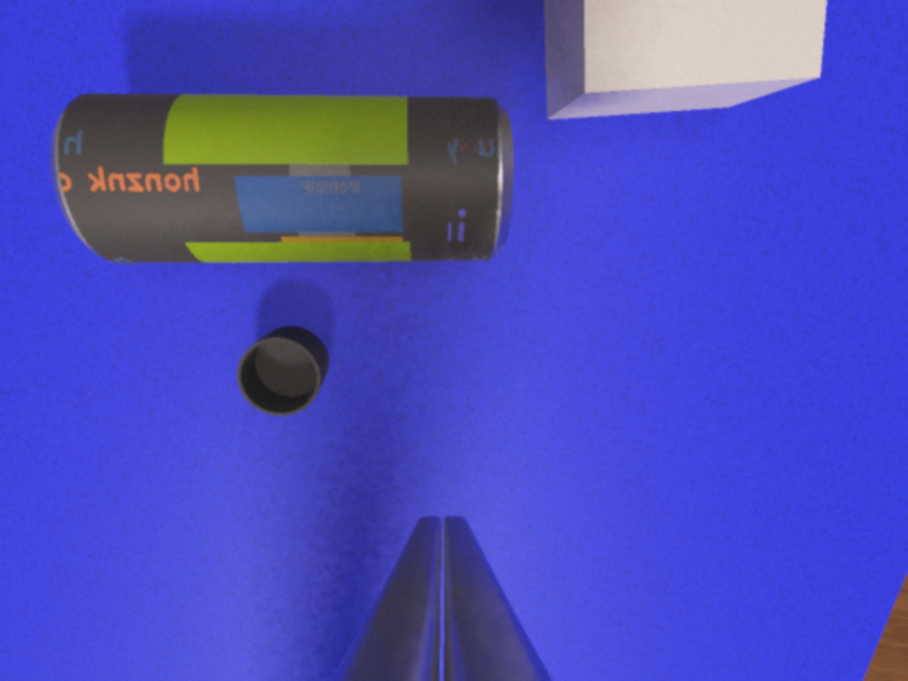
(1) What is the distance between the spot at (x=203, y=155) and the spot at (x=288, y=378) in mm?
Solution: 95
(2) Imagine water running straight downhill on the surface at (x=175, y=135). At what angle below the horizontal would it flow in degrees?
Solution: 26
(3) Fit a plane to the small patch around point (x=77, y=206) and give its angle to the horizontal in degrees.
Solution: 18
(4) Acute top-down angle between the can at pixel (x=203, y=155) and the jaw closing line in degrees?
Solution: 1
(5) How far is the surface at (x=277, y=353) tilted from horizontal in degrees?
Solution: 0
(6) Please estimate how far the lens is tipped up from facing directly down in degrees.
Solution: 14
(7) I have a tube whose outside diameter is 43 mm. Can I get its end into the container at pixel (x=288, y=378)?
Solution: No
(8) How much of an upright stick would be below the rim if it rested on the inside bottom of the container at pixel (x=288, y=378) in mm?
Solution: 18
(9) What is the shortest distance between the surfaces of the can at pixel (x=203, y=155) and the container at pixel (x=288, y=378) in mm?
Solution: 28
